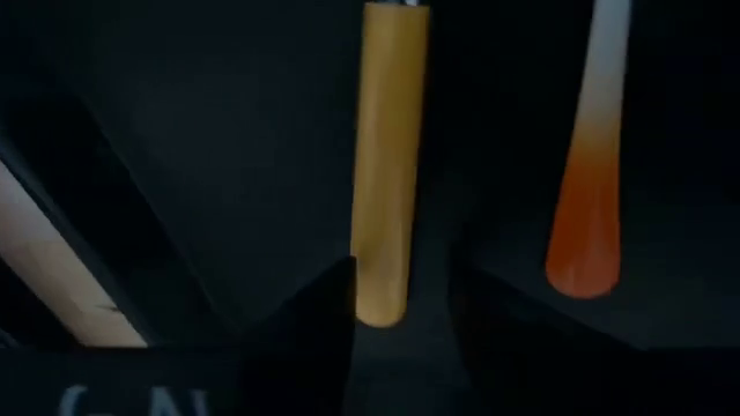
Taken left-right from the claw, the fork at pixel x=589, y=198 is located 46mm to the right.
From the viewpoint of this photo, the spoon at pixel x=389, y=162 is 98mm away.
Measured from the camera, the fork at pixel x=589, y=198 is 97mm away.
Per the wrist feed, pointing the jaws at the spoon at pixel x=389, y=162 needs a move up.
